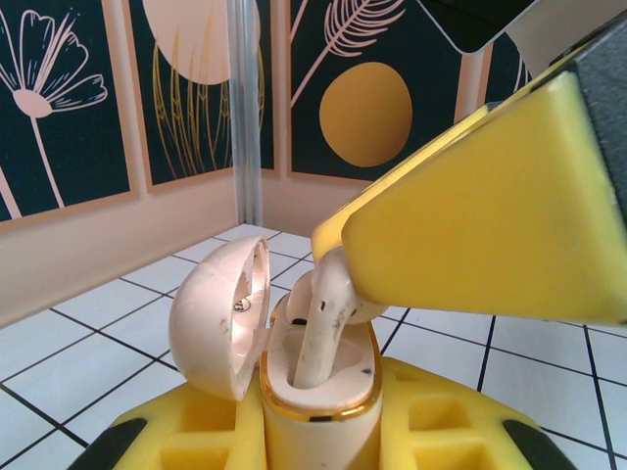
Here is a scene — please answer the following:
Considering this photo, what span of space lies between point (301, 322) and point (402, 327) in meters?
0.41

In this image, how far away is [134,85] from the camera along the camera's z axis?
589 mm

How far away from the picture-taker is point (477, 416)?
0.217ft

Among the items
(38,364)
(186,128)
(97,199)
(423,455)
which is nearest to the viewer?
(423,455)

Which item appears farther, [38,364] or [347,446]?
[38,364]

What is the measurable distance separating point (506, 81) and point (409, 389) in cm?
62.8

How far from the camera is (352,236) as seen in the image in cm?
6.5

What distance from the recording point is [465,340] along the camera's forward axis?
1.448 ft

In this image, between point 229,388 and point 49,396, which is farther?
point 49,396

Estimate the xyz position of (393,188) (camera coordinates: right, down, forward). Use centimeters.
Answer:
(1.3, -0.8, 6.1)

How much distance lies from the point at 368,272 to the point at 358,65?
27.04 inches

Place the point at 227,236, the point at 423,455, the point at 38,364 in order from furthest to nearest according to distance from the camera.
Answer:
the point at 227,236, the point at 38,364, the point at 423,455

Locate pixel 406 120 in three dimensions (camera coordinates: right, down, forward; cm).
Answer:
(16.2, -19.9, 66.2)

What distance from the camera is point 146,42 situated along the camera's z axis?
0.59 meters

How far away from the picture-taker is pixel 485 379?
38.1 centimetres

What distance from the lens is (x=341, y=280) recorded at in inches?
2.63

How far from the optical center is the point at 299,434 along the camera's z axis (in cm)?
6.5

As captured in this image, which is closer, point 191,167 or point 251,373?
point 251,373

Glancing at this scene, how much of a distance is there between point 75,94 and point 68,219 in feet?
0.56

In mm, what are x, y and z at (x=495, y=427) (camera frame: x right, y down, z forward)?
(30, 31, 63)

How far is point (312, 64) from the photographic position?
0.71 meters

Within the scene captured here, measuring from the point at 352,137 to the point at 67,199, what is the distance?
1.548 feet

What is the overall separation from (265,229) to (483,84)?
0.46 m
